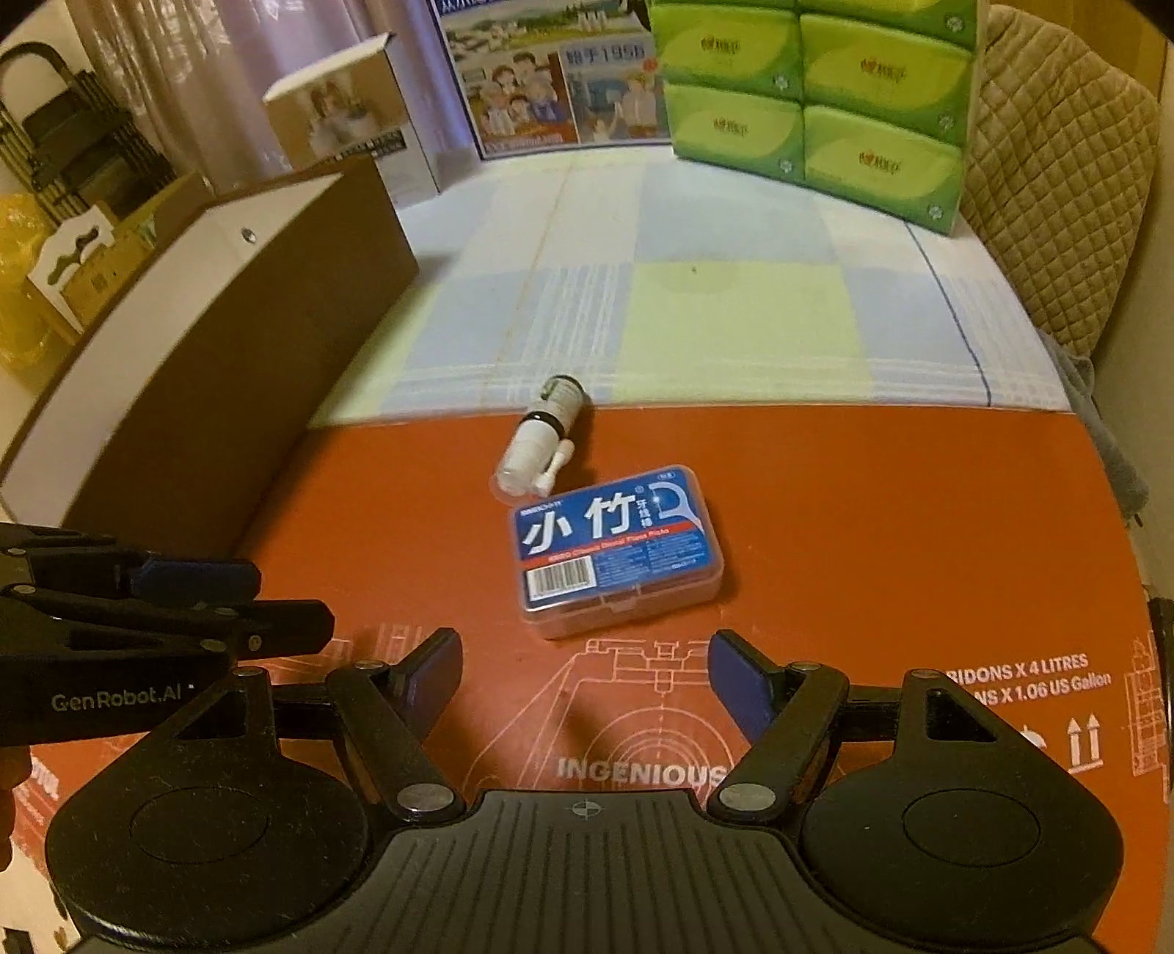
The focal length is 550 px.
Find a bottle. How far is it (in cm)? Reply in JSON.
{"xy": [540, 441], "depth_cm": 25.0}
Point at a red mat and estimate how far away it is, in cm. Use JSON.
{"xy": [881, 514], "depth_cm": 23.5}
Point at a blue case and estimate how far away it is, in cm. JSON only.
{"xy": [617, 551], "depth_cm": 21.8}
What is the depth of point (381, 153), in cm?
43.2
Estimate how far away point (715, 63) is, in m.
0.328
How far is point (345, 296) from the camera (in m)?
0.343
